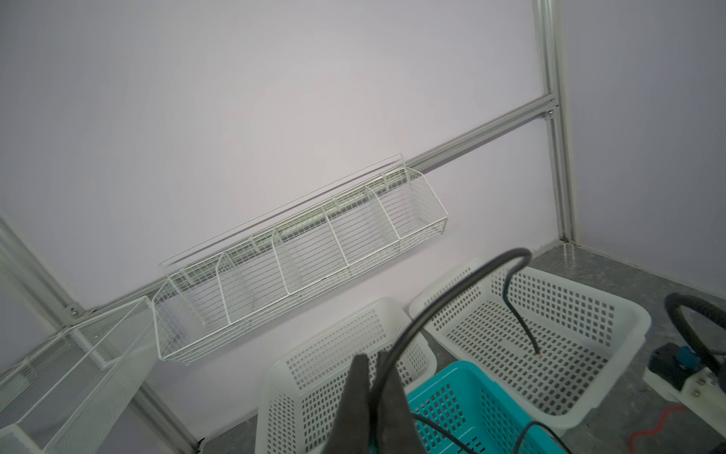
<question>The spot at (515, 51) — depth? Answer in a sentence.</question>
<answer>It's about 62.6 centimetres away.</answer>
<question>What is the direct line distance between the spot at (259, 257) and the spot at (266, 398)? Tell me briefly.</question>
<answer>Straight line: 28.2 centimetres.</answer>
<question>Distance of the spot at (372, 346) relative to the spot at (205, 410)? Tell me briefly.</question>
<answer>44.8 centimetres</answer>
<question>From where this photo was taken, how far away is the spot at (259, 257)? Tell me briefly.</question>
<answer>About 58.8 centimetres.</answer>
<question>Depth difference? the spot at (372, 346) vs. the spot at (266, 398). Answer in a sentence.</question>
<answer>I'd say 13.3 centimetres.</answer>
